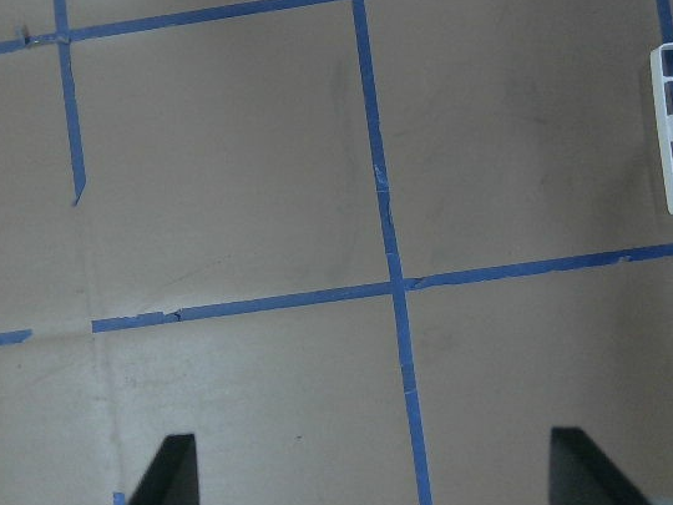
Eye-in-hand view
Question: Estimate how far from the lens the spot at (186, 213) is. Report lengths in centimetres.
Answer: 46.9 centimetres

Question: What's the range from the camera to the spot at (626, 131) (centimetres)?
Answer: 45.6 centimetres

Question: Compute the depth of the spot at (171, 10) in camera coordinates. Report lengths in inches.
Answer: 18.3 inches

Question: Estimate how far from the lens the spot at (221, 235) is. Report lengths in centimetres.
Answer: 46.8 centimetres

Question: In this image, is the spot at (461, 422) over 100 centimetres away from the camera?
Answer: no

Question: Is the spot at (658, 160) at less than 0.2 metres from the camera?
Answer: no

